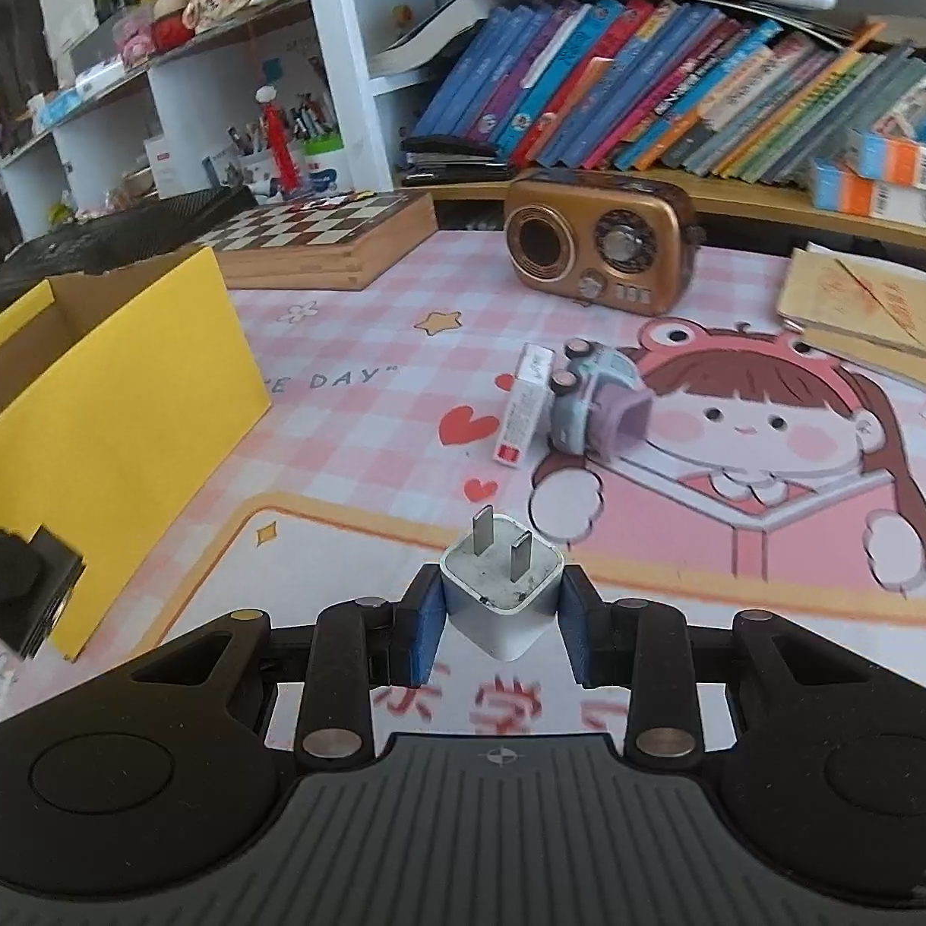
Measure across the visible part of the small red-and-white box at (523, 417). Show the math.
True span ≈ 6.1 cm
Opposite edges: (509, 466), (545, 347)
Span in pixels = √((545 − 509)² + (466 − 347)²) = 124 px
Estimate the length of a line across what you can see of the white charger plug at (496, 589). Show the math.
True span ≈ 3.0 cm
Opposite edges: (463, 635), (537, 535)
Span in pixels = √((537 − 463)² + (635 − 535)²) = 124 px
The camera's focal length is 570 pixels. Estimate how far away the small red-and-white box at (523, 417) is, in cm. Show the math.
Depth = focal length × true span / span in pixels = 570 × 6.1 / 124 = 28.0 cm
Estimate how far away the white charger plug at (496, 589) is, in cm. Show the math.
Depth = focal length × true span / span in pixels = 570 × 3.0 / 124 = 13.8 cm
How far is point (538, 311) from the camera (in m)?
0.40
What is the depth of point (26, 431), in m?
0.19
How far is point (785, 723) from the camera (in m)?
0.06
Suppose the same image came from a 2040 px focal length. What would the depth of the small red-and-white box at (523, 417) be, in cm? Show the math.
Depth = focal length × true span / span in pixels = 2040 × 6.1 / 124 = 100.4 cm
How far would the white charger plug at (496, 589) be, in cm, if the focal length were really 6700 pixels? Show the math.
Depth = focal length × true span / span in pixels = 6700 × 3.0 / 124 = 162.1 cm
